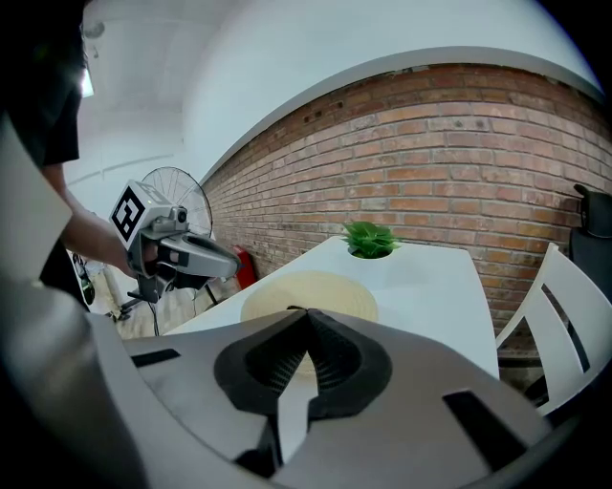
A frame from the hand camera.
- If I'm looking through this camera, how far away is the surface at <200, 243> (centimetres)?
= 19.8
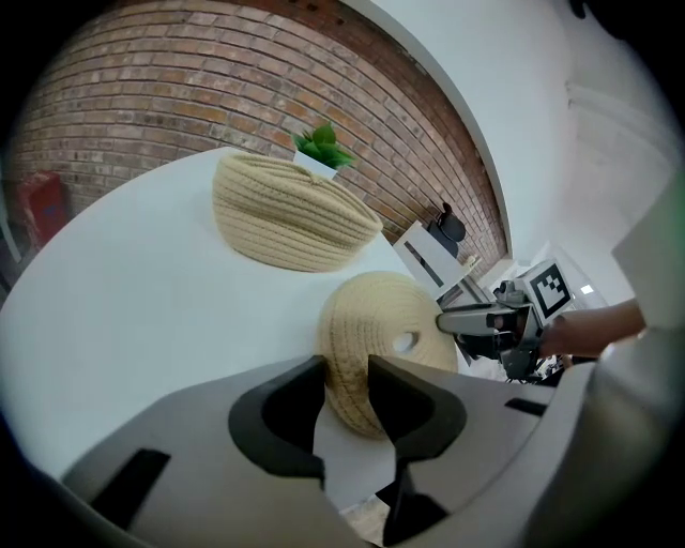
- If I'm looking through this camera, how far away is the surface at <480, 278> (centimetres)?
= 213.4
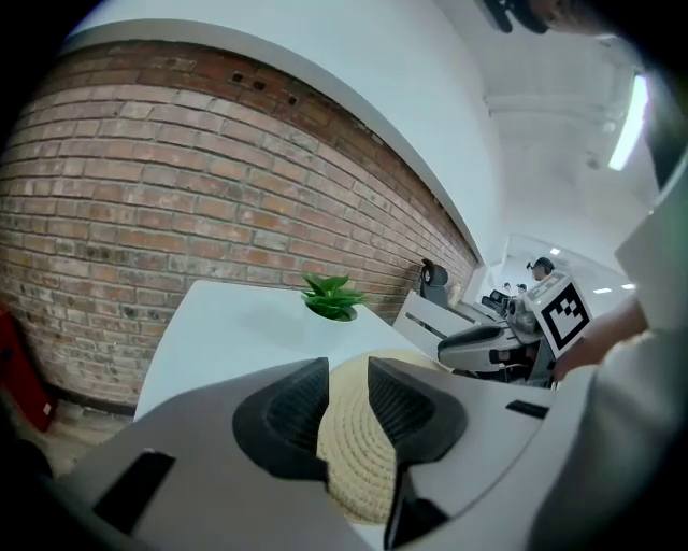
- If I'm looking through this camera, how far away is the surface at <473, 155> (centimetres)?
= 84.7
